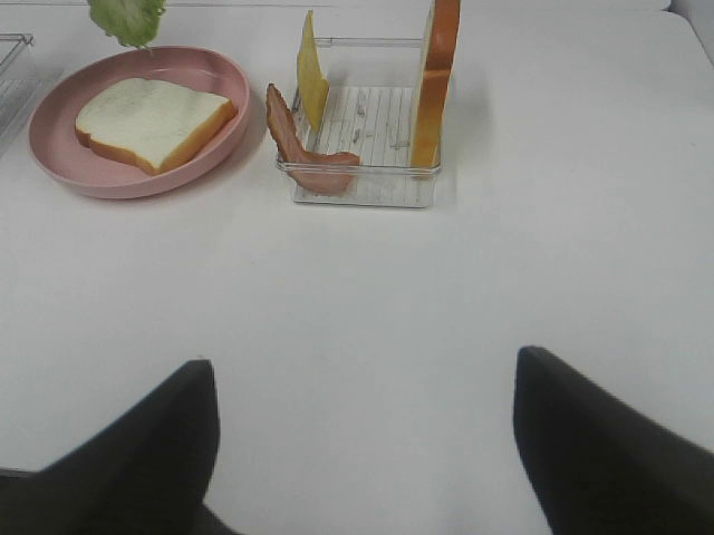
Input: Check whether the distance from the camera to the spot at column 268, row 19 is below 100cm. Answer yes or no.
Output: yes
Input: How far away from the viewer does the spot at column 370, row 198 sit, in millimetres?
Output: Maybe 470mm.
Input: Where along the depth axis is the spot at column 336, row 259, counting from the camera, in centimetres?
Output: 44.1cm, roughly.
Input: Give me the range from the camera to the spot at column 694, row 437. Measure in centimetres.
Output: It's roughly 34.0cm from the lens.
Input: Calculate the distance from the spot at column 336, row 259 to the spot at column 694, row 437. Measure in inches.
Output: Somewhere around 10.4in.
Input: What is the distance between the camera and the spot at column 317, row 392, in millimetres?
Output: Its depth is about 370mm.
